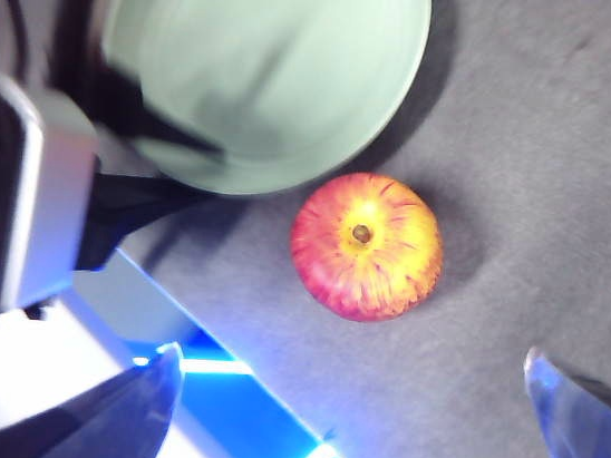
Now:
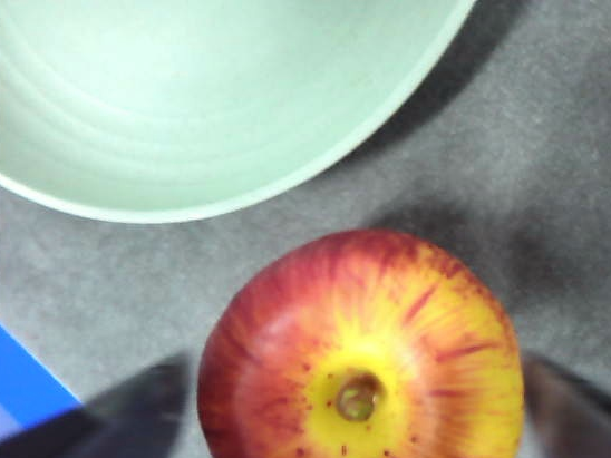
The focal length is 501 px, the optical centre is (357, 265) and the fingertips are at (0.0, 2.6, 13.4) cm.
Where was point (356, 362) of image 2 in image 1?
[361, 220]
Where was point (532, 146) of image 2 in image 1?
[449, 155]
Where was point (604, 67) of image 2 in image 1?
[479, 116]
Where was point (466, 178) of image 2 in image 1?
[418, 172]
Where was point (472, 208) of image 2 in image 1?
[422, 187]
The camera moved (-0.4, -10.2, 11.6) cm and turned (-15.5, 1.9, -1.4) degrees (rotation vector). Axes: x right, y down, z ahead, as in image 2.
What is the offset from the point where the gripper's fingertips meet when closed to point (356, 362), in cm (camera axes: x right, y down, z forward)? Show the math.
Same point in image 1: (361, 220)
Lens distortion: small
With the camera's turn undone = (361, 220) rotated by (15.5, -1.9, 1.4) degrees = (347, 76)
Shift in y = 76 - 362 = -286 px
Pixels from centre = 76 - 265 = -189 px
Depth = (focal length * move down - pixels from centre * move ahead) / shift = (501 * (-10.2) - (-189) * 11.6) / (-286) = (-5110.2 - (-2192.4)) / (-286) = -2917.8 / (-286) = 10.2 cm
Right of the camera = (x - centre x) * depth / focal length = (356 - 357) * 10.2 / 501 = 0.0 cm
Down from the camera = (y - centre y) * depth / focal length = (362 - 265) * 10.2 / 501 = 2.0 cm
Offset = (right, down, depth) - fingertips = (0.0, 2.0, 10.2) - (0.0, 2.6, 13.4) = (0.0, -0.6, -3.2) cm
Would the fingertips close on that exact spot? maybe
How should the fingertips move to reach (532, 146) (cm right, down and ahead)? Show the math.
Same point in image 1: (449, 155)
Lens distortion: small
With the camera's turn undone = (449, 155) rotated by (15.5, -1.9, 1.4) degrees = (445, 4)
Shift in y = 4 - 146 = -142 px
Pixels from centre = 4 - 265 = -261 px
Depth = (focal length * move down - pixels from centre * move ahead) / shift = (501 * (-10.2) - (-261) * 11.6) / (-142) = (-5110.2 - (-3027.6)) / (-142) = -2082.6 / (-142) = 14.7 cm
Right of the camera = (x - centre x) * depth / focal length = (532 - 357) * 14.7 / 501 = 5.1 cm
Down from the camera = (y - centre y) * depth / focal length = (146 - 265) * 14.7 / 501 = -3.5 cm
Offset = (right, down, depth) - fingertips = (5.1, -3.5, 14.7) - (0.0, 2.6, 13.4) = (5.1, -6.1, 1.3) cm
Would the fingertips close on that exact spot? no
